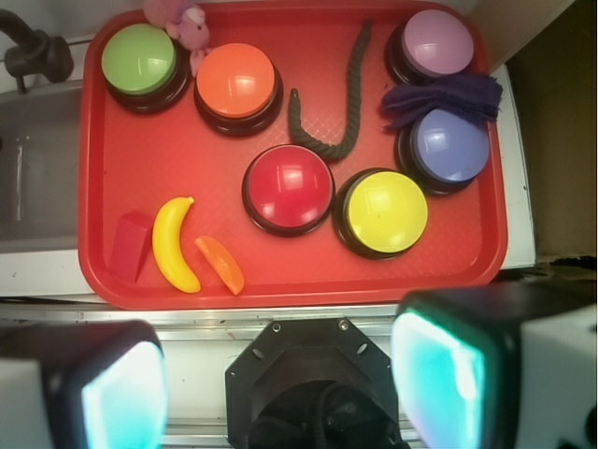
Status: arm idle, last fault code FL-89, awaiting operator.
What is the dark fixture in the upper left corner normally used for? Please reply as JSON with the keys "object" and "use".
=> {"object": "faucet", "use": "running water into a sink"}
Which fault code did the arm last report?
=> Fault code FL-89
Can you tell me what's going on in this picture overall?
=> A red tray beside a sink holds six round domed buttons in different colours, along with a dark rope, a folded purple cloth, a yellow banana and a few other small items. A pink plush-looking thing sits at the tray's top edge. Two gripper fingers with a bright teal glow reach in from the bottom of the view.
Is the separation between the green button at pixel (141, 59) and the camera under 180 mm? (yes/no)
=> No.
Compute the depth of pixel (530, 36) in camera coordinates. Answer in a sentence.
=> Pixel (530, 36) has a depth from the camera of 245 mm.
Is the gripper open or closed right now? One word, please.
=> Open
the depth at pixel (88, 272)? Answer in a sentence.
=> Along the camera's viewing axis, pixel (88, 272) is 277 mm out.
The red tray at pixel (103, 263) is how far from the camera? Answer in a sentence.
=> Seen from the camera, the red tray at pixel (103, 263) lies at a depth of 290 mm.
